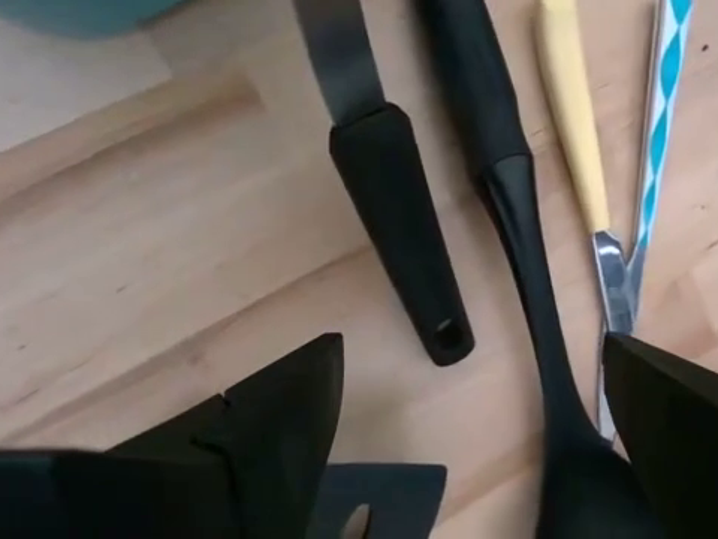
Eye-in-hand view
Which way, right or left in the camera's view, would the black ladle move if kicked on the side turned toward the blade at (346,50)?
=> right
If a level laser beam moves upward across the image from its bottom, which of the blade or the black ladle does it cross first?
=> the black ladle
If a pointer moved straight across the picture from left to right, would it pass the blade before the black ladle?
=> yes
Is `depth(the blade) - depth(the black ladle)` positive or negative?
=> negative
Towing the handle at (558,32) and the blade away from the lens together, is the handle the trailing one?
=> no
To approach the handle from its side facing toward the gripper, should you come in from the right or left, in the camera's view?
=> left
